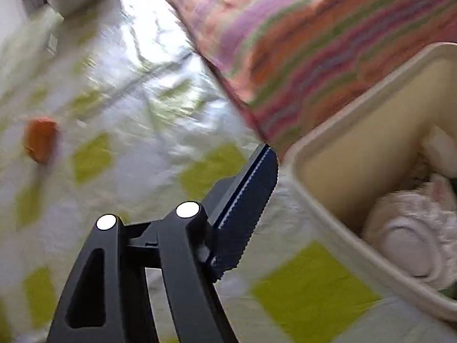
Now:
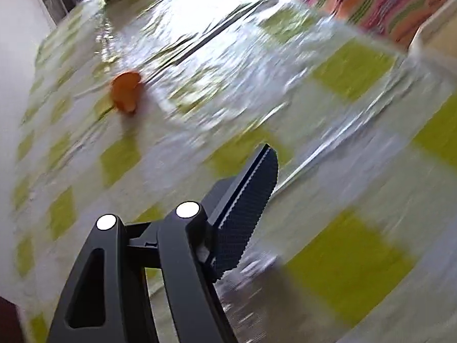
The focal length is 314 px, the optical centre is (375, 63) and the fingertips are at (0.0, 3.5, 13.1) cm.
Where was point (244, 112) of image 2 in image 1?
[117, 199]
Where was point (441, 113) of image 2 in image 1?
[296, 260]
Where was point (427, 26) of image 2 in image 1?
[310, 143]
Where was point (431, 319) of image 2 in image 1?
out of view
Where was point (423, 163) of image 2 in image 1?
[259, 315]
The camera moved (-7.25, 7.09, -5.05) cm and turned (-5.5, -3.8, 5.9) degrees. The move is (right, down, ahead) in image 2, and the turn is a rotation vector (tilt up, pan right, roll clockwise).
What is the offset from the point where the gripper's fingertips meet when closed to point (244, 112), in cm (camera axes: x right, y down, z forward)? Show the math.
In image 1: (117, 199)
Lens distortion: too large to triangulate
Depth ≈ 24.4 cm
Right of the camera ≈ -11.0 cm
Down from the camera ≈ 4.1 cm
From the fingertips = (right, down, depth) - fingertips = (-11.0, 4.1, 24.4) - (0.0, 3.5, 13.1) = (-11.0, 0.6, 11.3) cm
Would closing now pinch that exact spot? no
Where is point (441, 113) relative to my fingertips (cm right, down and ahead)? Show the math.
In image 1: (296, 260)
Lens distortion: too large to triangulate
Depth ≈ 21.6 cm
Right of the camera ≈ 4.7 cm
Down from the camera ≈ 3.5 cm
From the fingertips = (right, down, depth) - fingertips = (4.7, 3.5, 21.6) - (0.0, 3.5, 13.1) = (4.7, 0.0, 8.5) cm
Would closing now pinch that exact spot? no
